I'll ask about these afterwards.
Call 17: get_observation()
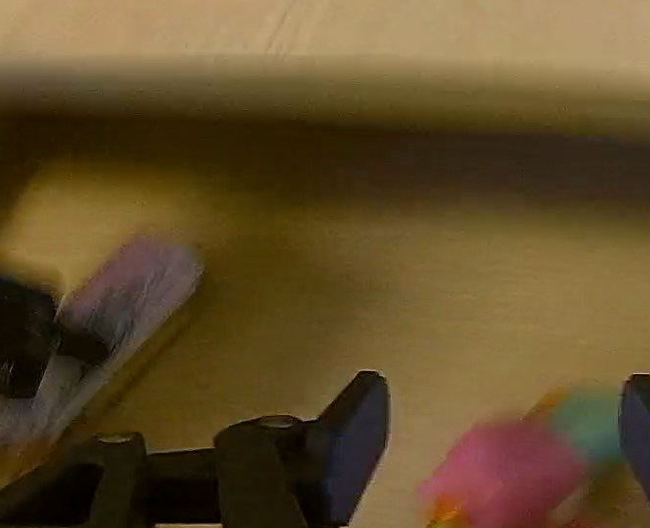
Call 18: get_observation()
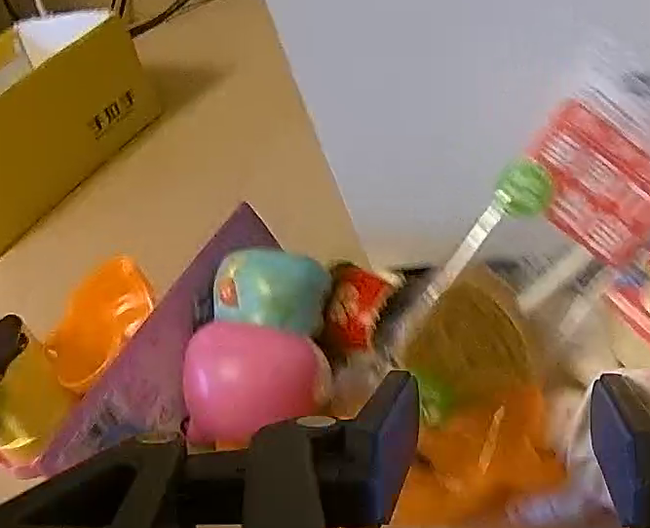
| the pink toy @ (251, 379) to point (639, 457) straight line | 0.130 metres |
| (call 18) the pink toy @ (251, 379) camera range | 0.203 metres |
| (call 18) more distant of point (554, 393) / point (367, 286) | point (367, 286) |
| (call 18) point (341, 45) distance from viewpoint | 0.195 metres |
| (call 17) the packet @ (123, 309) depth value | 0.326 metres |
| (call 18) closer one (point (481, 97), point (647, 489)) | point (647, 489) |
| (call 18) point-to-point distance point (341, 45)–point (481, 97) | 0.042 metres |
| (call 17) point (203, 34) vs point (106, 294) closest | point (203, 34) |
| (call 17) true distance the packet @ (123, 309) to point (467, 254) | 0.160 metres |
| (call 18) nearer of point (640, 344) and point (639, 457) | point (639, 457) |
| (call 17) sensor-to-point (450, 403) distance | 0.281 metres |
